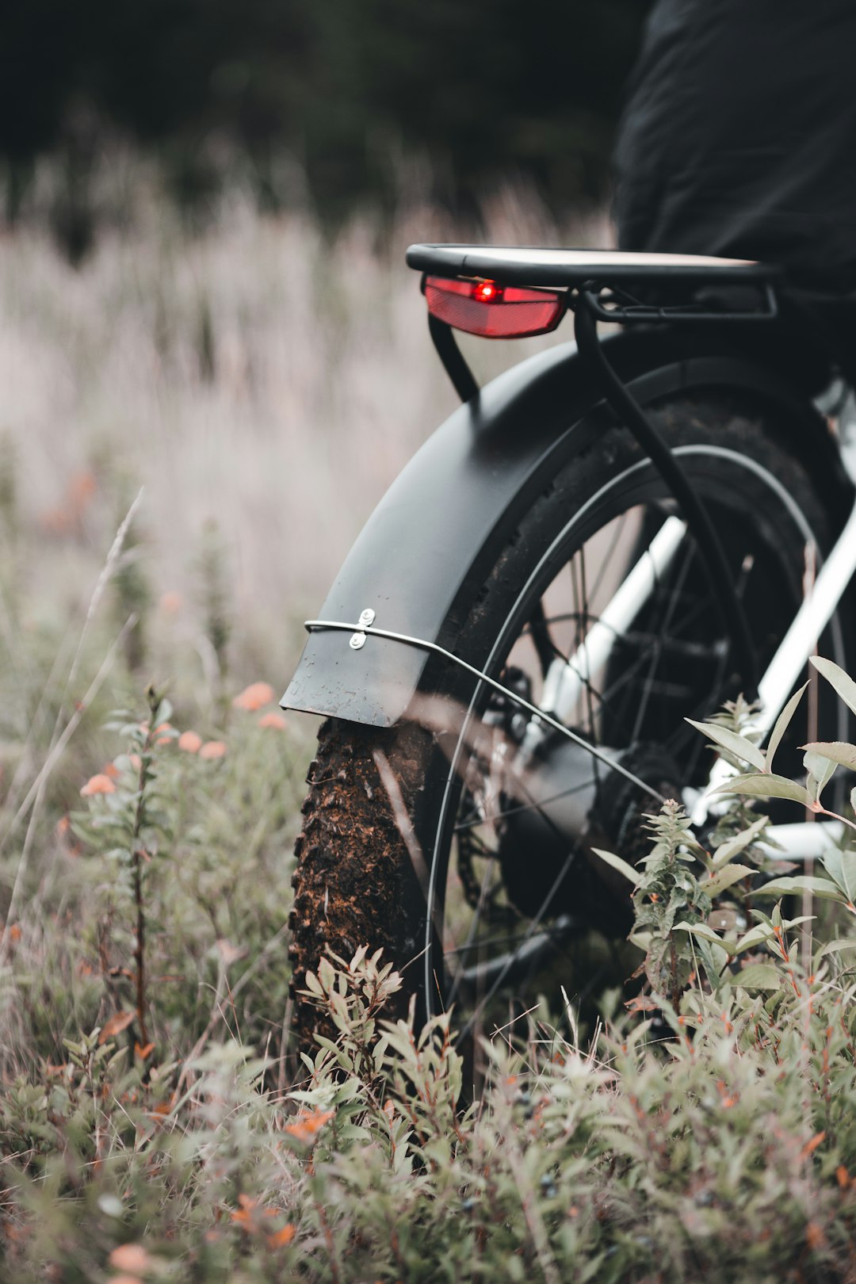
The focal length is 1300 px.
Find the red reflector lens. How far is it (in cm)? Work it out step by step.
Location: (493, 307)
Edges: (425, 297), (559, 317)
Size in the image = √((559 - 425)² + (317 - 297)²) = 135 px
Physical size ≈ 10.0 cm
Depth = focal length × physical size / size in the image = 1300 × 10.0 / 135 = 96.3 cm
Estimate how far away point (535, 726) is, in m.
1.11
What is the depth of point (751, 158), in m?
1.21
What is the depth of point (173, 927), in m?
1.16
